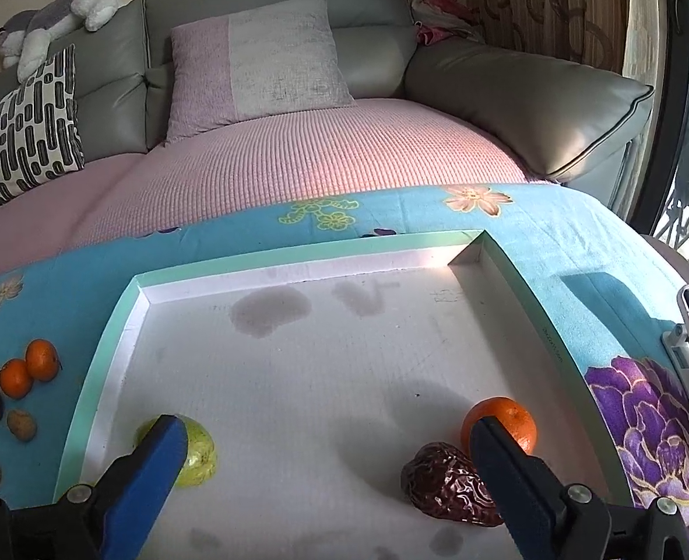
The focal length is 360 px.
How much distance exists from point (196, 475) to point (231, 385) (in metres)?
0.071

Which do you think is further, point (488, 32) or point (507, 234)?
point (488, 32)

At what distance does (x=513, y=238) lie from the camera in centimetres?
31.1

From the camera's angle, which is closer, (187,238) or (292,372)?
(292,372)

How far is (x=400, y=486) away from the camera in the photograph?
15.5cm

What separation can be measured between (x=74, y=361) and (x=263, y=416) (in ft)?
0.608

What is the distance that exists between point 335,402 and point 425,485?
0.079m

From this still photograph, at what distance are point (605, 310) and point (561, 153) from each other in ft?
1.037

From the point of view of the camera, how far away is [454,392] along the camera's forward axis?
0.195m

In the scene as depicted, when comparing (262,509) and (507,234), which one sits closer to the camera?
(262,509)

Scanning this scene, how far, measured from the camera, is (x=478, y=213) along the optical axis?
348 millimetres

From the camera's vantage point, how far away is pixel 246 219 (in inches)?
14.41

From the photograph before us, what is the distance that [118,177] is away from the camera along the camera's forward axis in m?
0.696

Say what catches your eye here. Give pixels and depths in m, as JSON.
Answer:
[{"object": "tray", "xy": [105, 362], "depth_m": 0.202}]

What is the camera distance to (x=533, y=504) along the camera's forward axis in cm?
6.3

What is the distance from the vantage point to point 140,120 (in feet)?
2.664

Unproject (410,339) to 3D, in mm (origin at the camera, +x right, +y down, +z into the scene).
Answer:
(43, 38, 229)

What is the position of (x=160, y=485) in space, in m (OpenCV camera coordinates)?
(-0.050, 0.055, 0.076)
